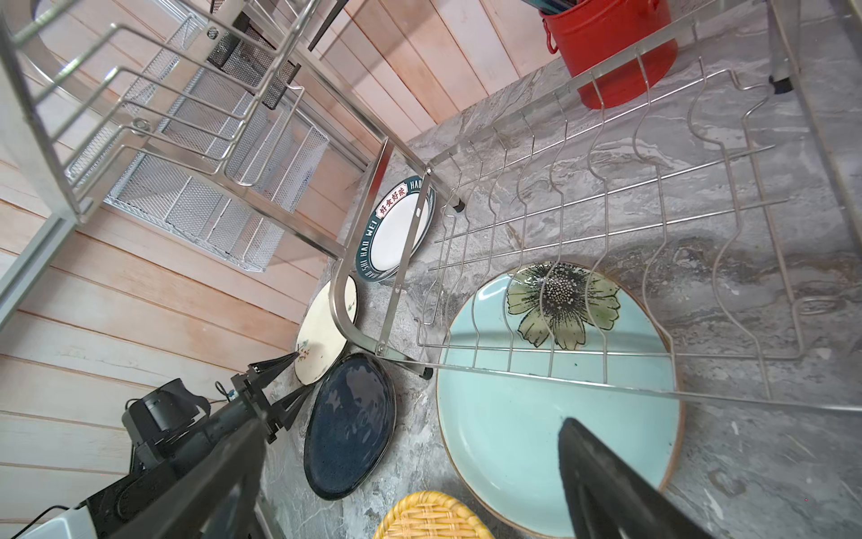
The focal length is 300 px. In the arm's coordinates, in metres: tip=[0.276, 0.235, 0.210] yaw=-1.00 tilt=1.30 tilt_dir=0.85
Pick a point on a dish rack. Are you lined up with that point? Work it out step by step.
Dish rack: pixel (546, 167)
Going straight down, the gripper lands at: (615, 491)
Gap right in the picture ≈ 0.051 m (measured in the arm's xy plane; from this camera angle, the point appears left of the landing spot)
Gap up in the picture ≈ 0.299 m
Picture right, in the arm's axes = (cos(yaw), sin(yaw)) = (cos(-1.00), sin(-1.00)) = (0.540, -0.841)
Picture up, in the arm's axes = (-sin(yaw), cos(yaw)) = (0.841, 0.540)
Move = gap right × picture right + gap up × picture up = 0.051 × (0.540, -0.841) + 0.299 × (0.841, 0.540) = (0.279, 0.119) m
New position = tip + move = (0.276, 0.235) + (0.279, 0.119) = (0.555, 0.354) m
Length of the move = √(0.279² + 0.119²) = 0.303 m
Lined up (within 0.02 m)? 0.303 ≥ 0.02, so no
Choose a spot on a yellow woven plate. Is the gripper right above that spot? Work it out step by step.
Yellow woven plate: pixel (429, 513)
Going straight down, the gripper lands at: (615, 491)
Gap right in the picture ≈ -0.149 m
Gap up in the picture ≈ -0.004 m
Picture right, in the arm's axes = (cos(yaw), sin(yaw)) = (cos(-1.00), sin(-1.00)) = (0.540, -0.841)
Picture up, in the arm's axes = (-sin(yaw), cos(yaw)) = (0.841, 0.540)
Move = gap right × picture right + gap up × picture up = -0.149 × (0.540, -0.841) + (-0.004) × (0.841, 0.540) = (-0.084, 0.123) m
New position = tip + move = (0.276, 0.235) + (-0.084, 0.123) = (0.192, 0.358) m
Length of the move = √((-0.084)² + 0.123²) = 0.149 m
Lined up (within 0.02 m)? 0.149 ≥ 0.02, so no
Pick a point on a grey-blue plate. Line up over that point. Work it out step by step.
Grey-blue plate: pixel (351, 423)
Going straight down, the gripper lands at: (615, 491)
Gap right in the picture ≈ -0.286 m
Gap up in the picture ≈ 0.092 m
Picture right, in the arm's axes = (cos(yaw), sin(yaw)) = (cos(-1.00), sin(-1.00)) = (0.540, -0.841)
Picture up, in the arm's axes = (-sin(yaw), cos(yaw)) = (0.841, 0.540)
Move = gap right × picture right + gap up × picture up = -0.286 × (0.540, -0.841) + 0.092 × (0.841, 0.540) = (-0.077, 0.290) m
New position = tip + move = (0.276, 0.235) + (-0.077, 0.290) = (0.199, 0.525) m
Length of the move = √((-0.077)² + 0.290²) = 0.300 m
Lined up already (within 0.02 m)? 0.300 ≥ 0.02, so no
